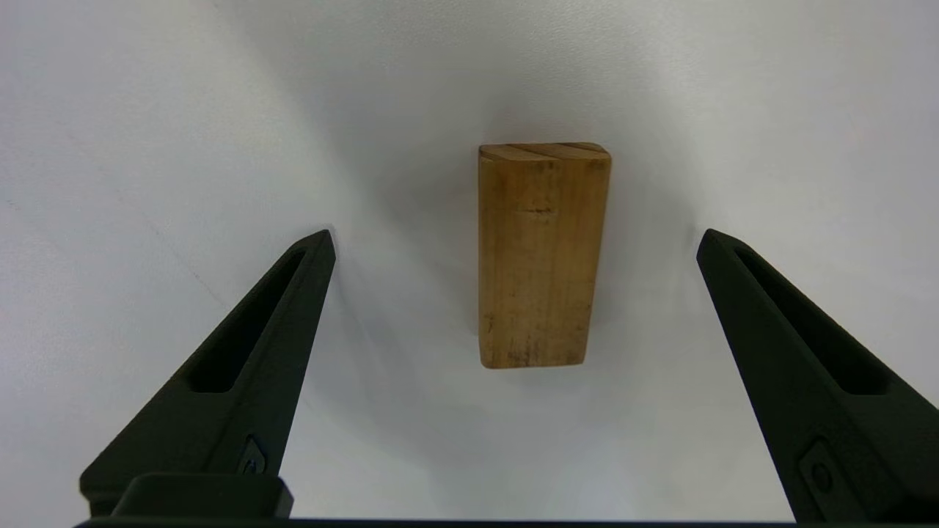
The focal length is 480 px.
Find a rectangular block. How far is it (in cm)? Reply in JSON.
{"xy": [539, 257], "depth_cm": 13.2}
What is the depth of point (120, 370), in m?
0.172
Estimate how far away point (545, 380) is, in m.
0.189
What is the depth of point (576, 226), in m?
0.128
